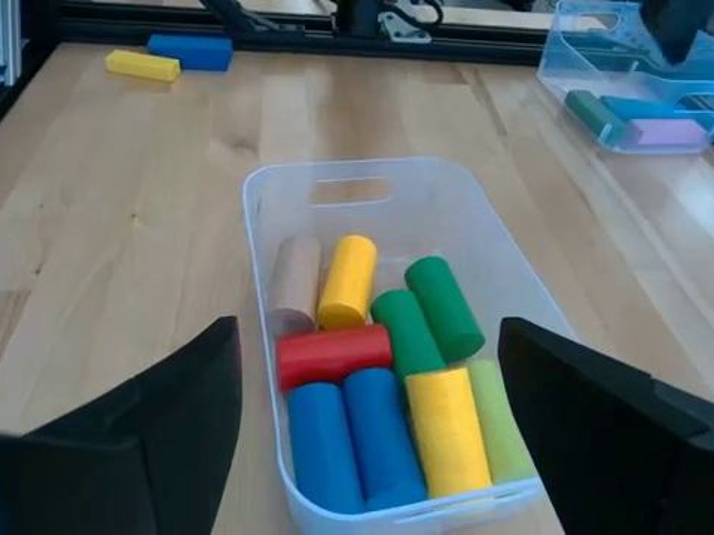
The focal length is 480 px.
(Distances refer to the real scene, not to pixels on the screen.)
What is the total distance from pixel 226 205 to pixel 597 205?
0.316 meters

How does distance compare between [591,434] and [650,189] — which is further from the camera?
[650,189]

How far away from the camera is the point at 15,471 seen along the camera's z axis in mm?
39

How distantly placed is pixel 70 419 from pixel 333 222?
0.866 feet

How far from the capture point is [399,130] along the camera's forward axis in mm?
479

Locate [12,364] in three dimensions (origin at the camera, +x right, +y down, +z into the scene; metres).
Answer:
(-0.194, 0.055, 0.258)

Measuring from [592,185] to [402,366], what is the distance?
30.1 cm

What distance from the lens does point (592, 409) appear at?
7.5 cm

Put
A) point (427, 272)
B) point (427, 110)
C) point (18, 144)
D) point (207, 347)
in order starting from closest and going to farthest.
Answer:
point (207, 347) → point (427, 272) → point (18, 144) → point (427, 110)

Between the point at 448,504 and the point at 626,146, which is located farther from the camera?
the point at 626,146

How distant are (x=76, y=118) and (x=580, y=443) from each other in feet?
1.600

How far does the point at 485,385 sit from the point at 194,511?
0.200 meters

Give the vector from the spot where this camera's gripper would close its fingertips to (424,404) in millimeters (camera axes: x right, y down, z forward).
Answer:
(27, 46, 117)

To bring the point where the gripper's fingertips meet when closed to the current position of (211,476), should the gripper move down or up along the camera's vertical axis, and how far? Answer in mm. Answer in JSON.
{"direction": "down", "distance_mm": 18}

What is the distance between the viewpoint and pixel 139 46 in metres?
0.539

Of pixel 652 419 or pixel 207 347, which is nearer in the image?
pixel 652 419

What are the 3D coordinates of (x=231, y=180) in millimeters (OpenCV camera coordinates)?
(-105, -72, 395)

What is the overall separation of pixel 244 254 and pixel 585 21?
1.736 feet

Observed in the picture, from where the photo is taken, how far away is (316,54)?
0.577m

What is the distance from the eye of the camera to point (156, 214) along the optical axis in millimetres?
356

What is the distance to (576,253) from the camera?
1.260 ft

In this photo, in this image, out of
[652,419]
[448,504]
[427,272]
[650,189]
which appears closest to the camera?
[652,419]

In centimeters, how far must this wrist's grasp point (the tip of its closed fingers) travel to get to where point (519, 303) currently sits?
17.6

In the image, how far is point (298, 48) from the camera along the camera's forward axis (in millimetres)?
569

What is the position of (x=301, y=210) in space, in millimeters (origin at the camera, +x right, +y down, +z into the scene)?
(-36, -37, 308)

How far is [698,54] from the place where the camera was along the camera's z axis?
21.51 inches

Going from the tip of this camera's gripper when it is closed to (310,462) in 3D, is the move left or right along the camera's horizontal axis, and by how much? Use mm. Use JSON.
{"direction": "left", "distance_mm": 26}
